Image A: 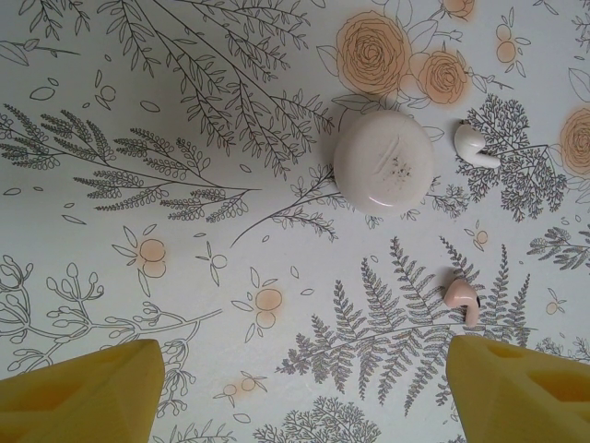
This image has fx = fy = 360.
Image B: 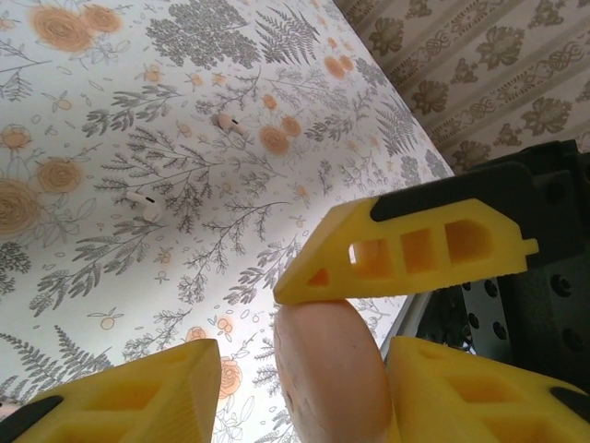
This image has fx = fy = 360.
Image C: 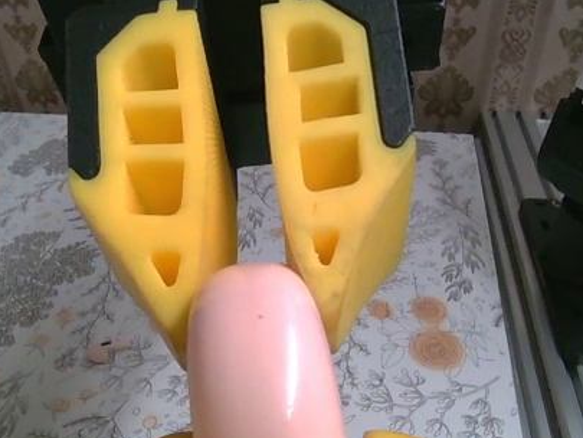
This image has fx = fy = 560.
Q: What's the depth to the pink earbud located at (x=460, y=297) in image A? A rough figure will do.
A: approximately 19 cm
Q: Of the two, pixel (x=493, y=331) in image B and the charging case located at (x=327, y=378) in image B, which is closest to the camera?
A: the charging case located at (x=327, y=378) in image B
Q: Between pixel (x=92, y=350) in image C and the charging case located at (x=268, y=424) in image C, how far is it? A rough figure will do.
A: approximately 38 cm
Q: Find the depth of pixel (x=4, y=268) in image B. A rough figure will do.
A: approximately 23 cm
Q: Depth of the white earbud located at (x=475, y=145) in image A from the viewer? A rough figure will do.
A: approximately 18 cm
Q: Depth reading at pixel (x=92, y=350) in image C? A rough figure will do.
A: approximately 41 cm
